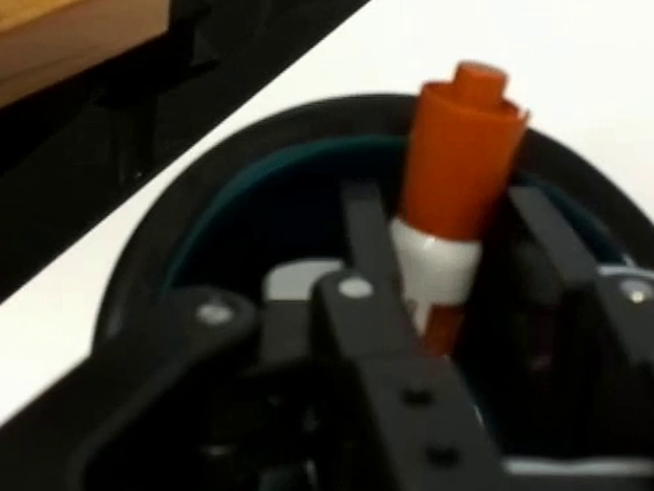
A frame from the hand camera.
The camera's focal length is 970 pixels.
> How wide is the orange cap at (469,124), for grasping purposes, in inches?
approx. 0.7 inches
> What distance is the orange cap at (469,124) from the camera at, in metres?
approx. 0.162 metres
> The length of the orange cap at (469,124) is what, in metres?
approx. 0.030 metres
